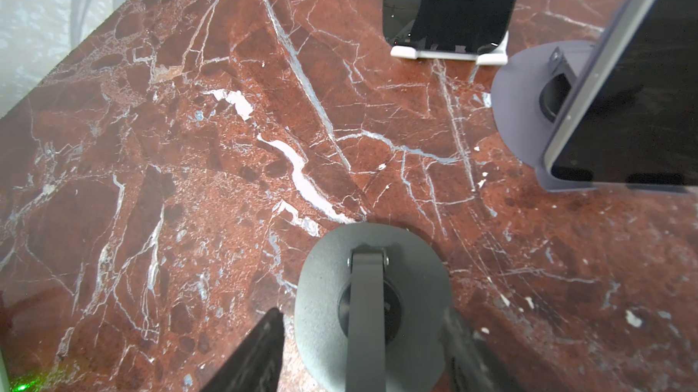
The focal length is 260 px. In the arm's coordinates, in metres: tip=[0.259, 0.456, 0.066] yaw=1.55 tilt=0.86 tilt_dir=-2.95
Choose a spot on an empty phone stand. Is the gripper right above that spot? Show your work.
Empty phone stand: at (319, 299)
Where the gripper would land: (379, 306)
Gap right in the picture ≈ -0.030 m
Gap up in the picture ≈ 0.004 m
Picture right, in the arm's axes = (cos(yaw), sin(yaw)) = (cos(1.55), sin(1.55)) = (0.021, 1.000)
Picture up, in the arm's axes = (-sin(yaw), cos(yaw)) = (-1.000, 0.021)
Move = gap right · picture right + gap up · picture up = -0.030 · (0.021, 1.000) + 0.004 · (-1.000, 0.021) = (-0.005, -0.030) m
Goal = tip + move = (0.259, 0.456) + (-0.005, -0.030) = (0.254, 0.426) m
Distance to move = √((-0.005)² + (-0.030)²) = 0.030 m
Lined up (within 0.02 m)? 0.030 ≥ 0.02, so no
